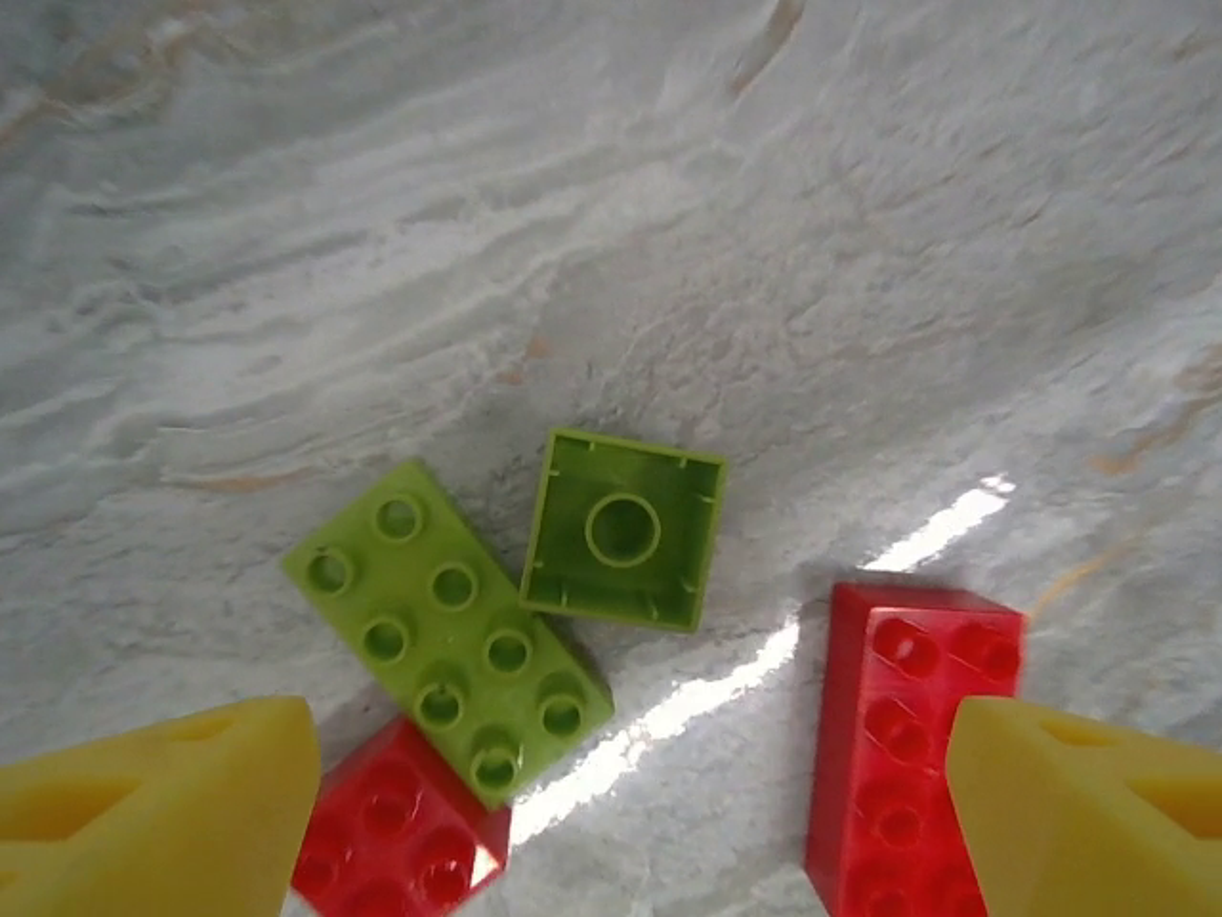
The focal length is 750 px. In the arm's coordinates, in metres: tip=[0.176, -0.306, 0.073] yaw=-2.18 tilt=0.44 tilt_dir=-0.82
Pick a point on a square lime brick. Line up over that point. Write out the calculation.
Square lime brick: at (623, 532)
Going straight down, the gripper lands at: (603, 625)
Gap right in the image ≈ 0.002 m
Gap up in the image ≈ 0.021 m
Image right, in the arm's axes = (cos(yaw), sin(yaw)) = (cos(-2.18), sin(-2.18)) = (-0.572, -0.820)
Image up, in the arm's axes = (-sin(yaw), cos(yaw)) = (0.820, -0.572)
Move = gap right × image right + gap up × image up = 0.002 × (-0.572, -0.820) + 0.021 × (0.820, -0.572) = (0.016, -0.014) m
New position = tip + move = (0.176, -0.306) + (0.016, -0.014) = (0.192, -0.320) m
Distance to move = √(0.016² + (-0.014)²) = 0.021 m
Already lined up (within 0.02 m)? 0.021 ≥ 0.02, so no
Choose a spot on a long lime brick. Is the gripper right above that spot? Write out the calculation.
Long lime brick: at (449, 650)
Going straight down, the gripper lands at: (603, 625)
Gap right in the image ≈ -0.029 m
Gap up in the image ≈ -0.002 m
Image right, in the arm's axes = (cos(yaw), sin(yaw)) = (cos(-2.18), sin(-2.18)) = (-0.572, -0.820)
Image up, in the arm's axes = (-sin(yaw), cos(yaw)) = (0.820, -0.572)
Move = gap right × image right + gap up × image up = -0.029 × (-0.572, -0.820) + (-0.002) × (0.820, -0.572) = (0.015, 0.025) m
New position = tip + move = (0.176, -0.306) + (0.015, 0.025) = (0.191, -0.281) m
Distance to move = √(0.015² + 0.025²) = 0.029 m
Lined up (within 0.02 m)? 0.029 ≥ 0.02, so no
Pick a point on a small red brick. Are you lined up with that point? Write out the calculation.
Small red brick: at (400, 841)
Going straight down, the gripper lands at: (603, 625)
Gap right in the image ≈ -0.038 m
Gap up in the image ≈ -0.035 m
Image right, in the arm's axes = (cos(yaw), sin(yaw)) = (cos(-2.18), sin(-2.18)) = (-0.572, -0.820)
Image up, in the arm's axes = (-sin(yaw), cos(yaw)) = (0.820, -0.572)
Move = gap right × image right + gap up × image up = -0.038 × (-0.572, -0.820) + (-0.035) × (0.820, -0.572) = (-0.007, 0.051) m
New position = tip + move = (0.176, -0.306) + (-0.007, 0.051) = (0.169, -0.255) m
Distance to move = √((-0.007)² + 0.051²) = 0.051 m
Lined up (within 0.02 m)? 0.051 ≥ 0.02, so no
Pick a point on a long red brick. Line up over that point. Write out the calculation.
Long red brick: at (905, 747)
Going straight down, the gripper lands at: (603, 625)
Gap right in the image ≈ 0.056 m
Gap up in the image ≈ -0.021 m
Image right, in the arm's axes = (cos(yaw), sin(yaw)) = (cos(-2.18), sin(-2.18)) = (-0.572, -0.820)
Image up, in the arm's axes = (-sin(yaw), cos(yaw)) = (0.820, -0.572)
Move = gap right × image right + gap up × image up = 0.056 × (-0.572, -0.820) + (-0.021) × (0.820, -0.572) = (-0.049, -0.034) m
New position = tip + move = (0.176, -0.306) + (-0.049, -0.034) = (0.127, -0.340) m
Distance to move = √((-0.049)² + (-0.034)²) = 0.060 m
Already lined up (within 0.02 m)? 0.060 ≥ 0.02, so no
